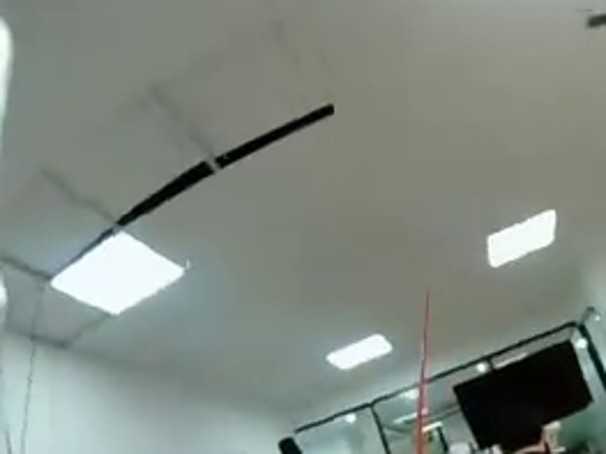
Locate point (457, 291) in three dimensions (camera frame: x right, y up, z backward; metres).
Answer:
(1.411, -0.575, -4.273)

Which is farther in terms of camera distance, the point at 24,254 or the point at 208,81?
the point at 24,254

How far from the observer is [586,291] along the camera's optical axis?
4.625 meters

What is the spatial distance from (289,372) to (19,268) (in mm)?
3278

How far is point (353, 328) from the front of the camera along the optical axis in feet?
14.384

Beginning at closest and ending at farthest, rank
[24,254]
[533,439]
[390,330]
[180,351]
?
[533,439] < [24,254] < [180,351] < [390,330]

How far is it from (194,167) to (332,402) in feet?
13.117

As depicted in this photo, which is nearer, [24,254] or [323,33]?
[323,33]

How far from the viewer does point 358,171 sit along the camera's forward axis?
8.513ft

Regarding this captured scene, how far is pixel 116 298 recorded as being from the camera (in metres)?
2.852

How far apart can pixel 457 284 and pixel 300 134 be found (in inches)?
99.85

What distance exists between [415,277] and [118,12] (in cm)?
308.5

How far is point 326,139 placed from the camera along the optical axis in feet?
7.629

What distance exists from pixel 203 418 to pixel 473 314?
2.984 metres

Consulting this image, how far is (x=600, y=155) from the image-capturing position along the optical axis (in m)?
2.853

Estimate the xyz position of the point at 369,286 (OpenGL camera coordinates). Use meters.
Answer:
(0.525, -0.471, -3.781)

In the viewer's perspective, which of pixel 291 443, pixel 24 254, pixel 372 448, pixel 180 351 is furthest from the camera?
pixel 372 448

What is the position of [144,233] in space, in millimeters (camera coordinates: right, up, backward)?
(-854, 1, -2528)

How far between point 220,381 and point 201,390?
22.1 centimetres

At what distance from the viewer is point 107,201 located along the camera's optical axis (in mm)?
2220

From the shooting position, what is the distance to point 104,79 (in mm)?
1688

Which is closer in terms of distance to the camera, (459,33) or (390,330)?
(459,33)

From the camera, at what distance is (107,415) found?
3227 millimetres
